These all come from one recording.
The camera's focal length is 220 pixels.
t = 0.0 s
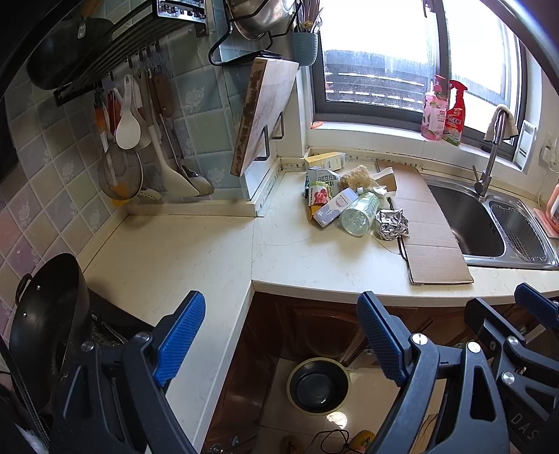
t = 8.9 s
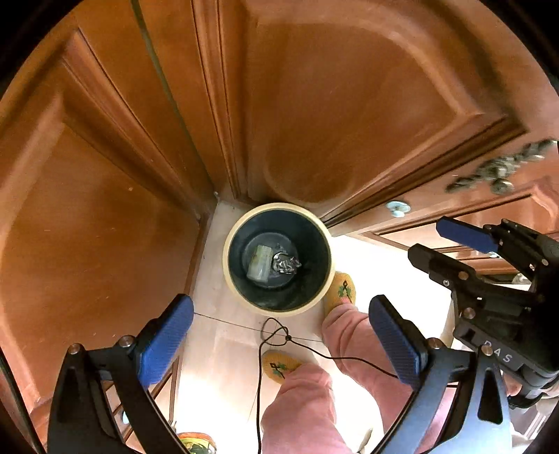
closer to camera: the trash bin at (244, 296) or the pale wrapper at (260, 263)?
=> The trash bin, by the look of it.
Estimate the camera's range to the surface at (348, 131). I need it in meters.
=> It's about 0.195 m away.
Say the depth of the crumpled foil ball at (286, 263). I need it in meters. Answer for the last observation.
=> The crumpled foil ball at (286, 263) sits about 0.628 m away.
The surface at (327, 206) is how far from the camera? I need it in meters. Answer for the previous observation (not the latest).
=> Roughly 0.452 m from the viewpoint.
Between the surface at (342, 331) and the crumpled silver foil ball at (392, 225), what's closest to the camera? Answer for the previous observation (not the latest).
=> Pretty sure it's the crumpled silver foil ball at (392, 225).
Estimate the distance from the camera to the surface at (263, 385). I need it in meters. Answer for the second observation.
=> 0.597 m.
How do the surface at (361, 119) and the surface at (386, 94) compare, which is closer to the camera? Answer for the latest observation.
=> The surface at (386, 94).
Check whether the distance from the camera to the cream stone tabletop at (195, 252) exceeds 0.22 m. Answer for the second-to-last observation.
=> yes
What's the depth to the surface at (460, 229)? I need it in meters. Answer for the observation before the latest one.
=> The camera is 0.626 m from the surface at (460, 229).
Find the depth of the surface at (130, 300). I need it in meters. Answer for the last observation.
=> Maybe 0.226 m.
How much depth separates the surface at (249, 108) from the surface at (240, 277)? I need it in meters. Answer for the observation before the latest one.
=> 0.109 m more distance.
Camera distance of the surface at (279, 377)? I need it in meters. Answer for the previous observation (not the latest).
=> Maybe 0.860 m.
